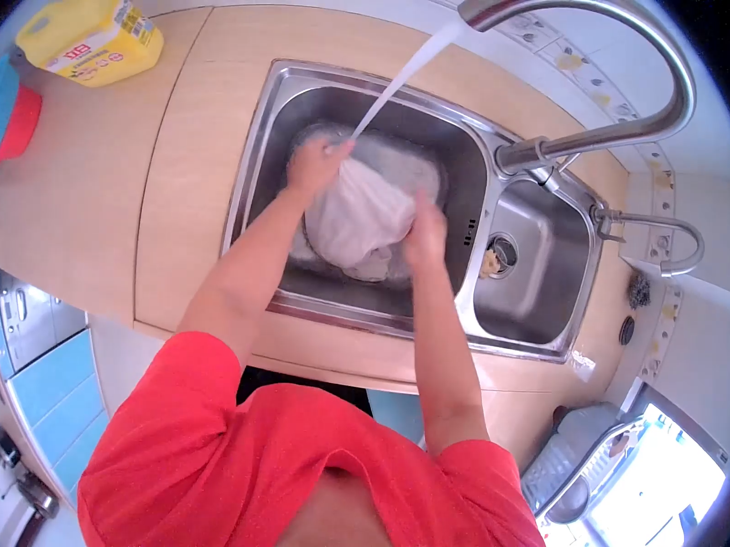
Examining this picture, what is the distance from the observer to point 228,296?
10.70 inches

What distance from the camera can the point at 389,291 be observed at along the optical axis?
1.913 ft

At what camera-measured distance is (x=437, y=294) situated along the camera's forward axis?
36.6 centimetres

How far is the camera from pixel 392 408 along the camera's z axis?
0.921 meters

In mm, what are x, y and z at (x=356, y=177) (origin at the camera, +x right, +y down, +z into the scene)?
(-11, -152, 424)

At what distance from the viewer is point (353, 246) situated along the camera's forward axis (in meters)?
0.480

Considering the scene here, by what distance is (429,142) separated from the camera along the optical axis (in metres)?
0.525

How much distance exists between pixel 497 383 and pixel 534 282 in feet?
0.897

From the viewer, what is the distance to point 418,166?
0.537 meters

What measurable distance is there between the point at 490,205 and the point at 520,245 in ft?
0.827

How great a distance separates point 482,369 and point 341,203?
394mm

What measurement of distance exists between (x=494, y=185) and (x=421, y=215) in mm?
148

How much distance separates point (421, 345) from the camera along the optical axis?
1.188 ft

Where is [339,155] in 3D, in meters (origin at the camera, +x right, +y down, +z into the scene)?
(-0.038, -0.191, 0.424)

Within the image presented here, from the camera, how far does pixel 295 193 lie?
37.3 centimetres

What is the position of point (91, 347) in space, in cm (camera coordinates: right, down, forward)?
(-168.3, 43.2, 104.7)
